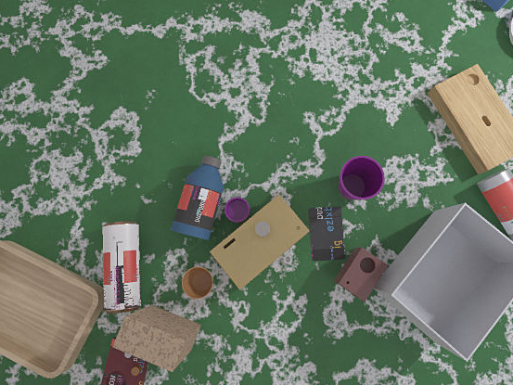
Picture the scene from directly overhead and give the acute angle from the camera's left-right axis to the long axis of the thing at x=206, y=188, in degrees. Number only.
75
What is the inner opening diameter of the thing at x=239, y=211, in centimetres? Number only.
4
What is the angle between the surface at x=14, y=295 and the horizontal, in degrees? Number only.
0
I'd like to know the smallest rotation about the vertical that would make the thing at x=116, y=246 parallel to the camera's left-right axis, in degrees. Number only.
85
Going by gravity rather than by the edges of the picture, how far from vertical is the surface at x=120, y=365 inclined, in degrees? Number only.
90
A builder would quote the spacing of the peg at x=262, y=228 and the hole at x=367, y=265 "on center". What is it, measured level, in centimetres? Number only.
16
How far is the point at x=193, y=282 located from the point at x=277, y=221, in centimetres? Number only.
17
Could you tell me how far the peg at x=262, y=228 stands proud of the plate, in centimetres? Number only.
2
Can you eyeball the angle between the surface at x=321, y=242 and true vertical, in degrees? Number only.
90
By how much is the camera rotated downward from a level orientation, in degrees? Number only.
82
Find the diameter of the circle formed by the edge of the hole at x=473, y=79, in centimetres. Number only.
2
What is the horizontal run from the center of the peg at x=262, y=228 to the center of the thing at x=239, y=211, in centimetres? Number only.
5
